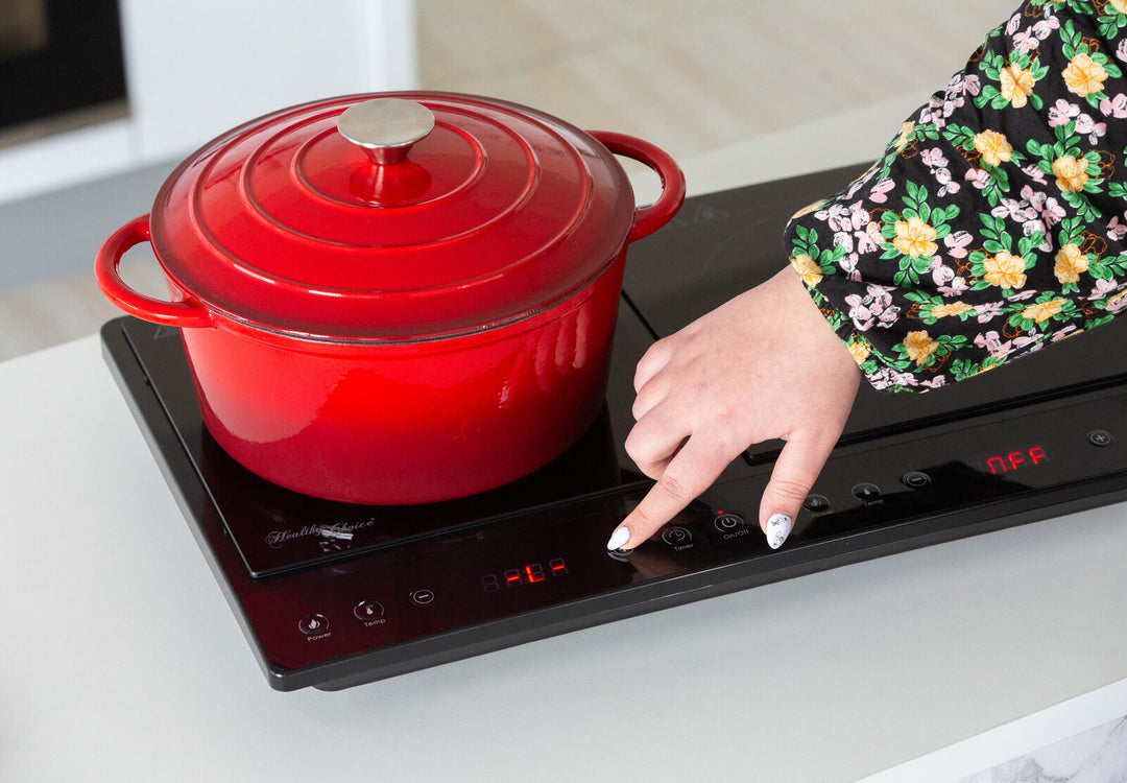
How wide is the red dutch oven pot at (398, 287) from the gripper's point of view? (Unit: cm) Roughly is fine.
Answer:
30 centimeters
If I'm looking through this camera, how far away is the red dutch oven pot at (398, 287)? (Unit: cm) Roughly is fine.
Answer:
98 centimeters
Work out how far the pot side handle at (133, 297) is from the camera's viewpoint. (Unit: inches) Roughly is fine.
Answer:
39 inches
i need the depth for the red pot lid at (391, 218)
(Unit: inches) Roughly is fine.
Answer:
40 inches
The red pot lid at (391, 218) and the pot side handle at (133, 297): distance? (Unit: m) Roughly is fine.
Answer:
0.14 meters
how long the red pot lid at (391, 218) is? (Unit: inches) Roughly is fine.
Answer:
10 inches
